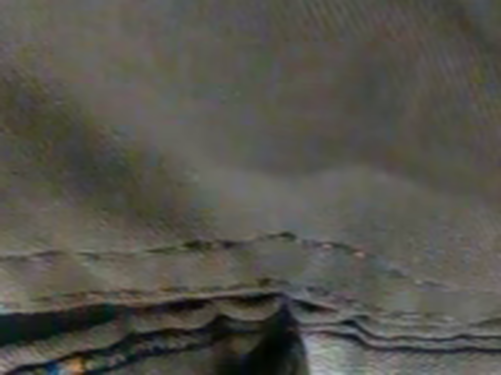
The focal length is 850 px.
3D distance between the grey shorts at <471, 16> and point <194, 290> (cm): 4.3
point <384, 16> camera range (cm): 7.5
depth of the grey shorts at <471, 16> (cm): 7.4
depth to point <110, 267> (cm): 9.5
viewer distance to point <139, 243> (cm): 9.4
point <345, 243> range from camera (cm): 9.2
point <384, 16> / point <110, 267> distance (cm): 4.0
